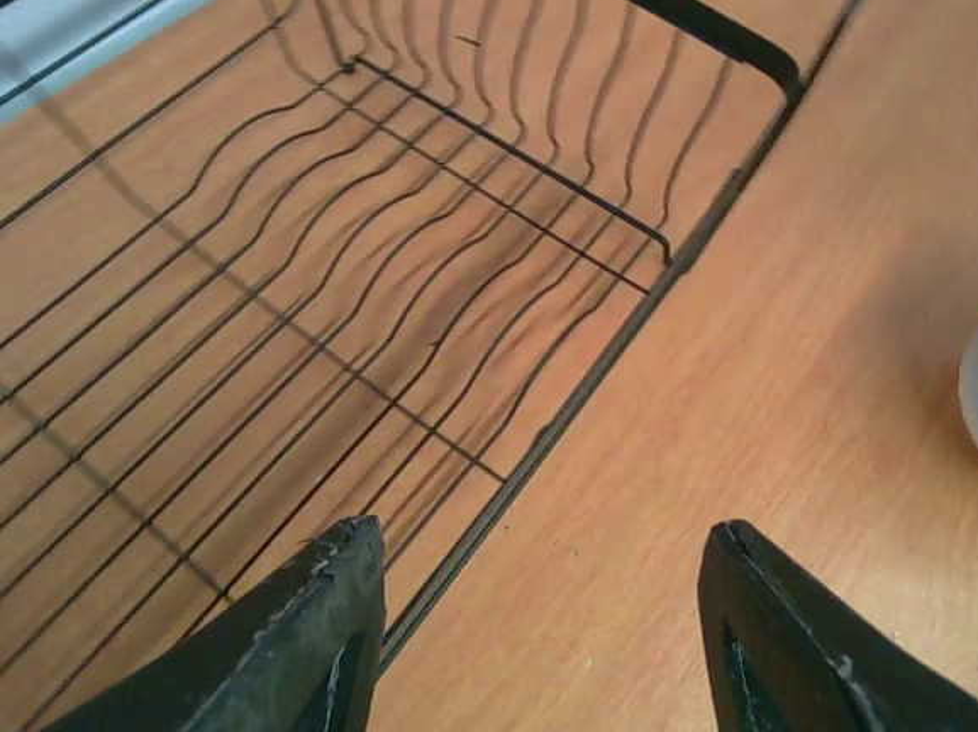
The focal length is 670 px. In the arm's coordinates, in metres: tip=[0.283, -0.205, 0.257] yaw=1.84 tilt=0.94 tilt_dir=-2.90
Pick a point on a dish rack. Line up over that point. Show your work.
Dish rack: pixel (329, 265)
Spot straight below the gripper: (520, 634)
Offset right in the picture ≈ -0.121 m
Offset up in the picture ≈ 0.198 m
Picture right, in the arm's axes = (cos(yaw), sin(yaw)) = (cos(1.84), sin(1.84)) = (-0.266, 0.964)
Picture up, in the arm's axes = (-sin(yaw), cos(yaw)) = (-0.964, -0.266)
Move = offset right × picture right + offset up × picture up = -0.121 × (-0.266, 0.964) + 0.198 × (-0.964, -0.266) = (-0.159, -0.169) m
Target = tip + move = (0.283, -0.205) + (-0.159, -0.169) = (0.124, -0.374) m
Distance to move = √((-0.159)² + (-0.169)²) = 0.232 m
Lined up before the move (within 0.02 m)? 0.232 ≥ 0.02, so no
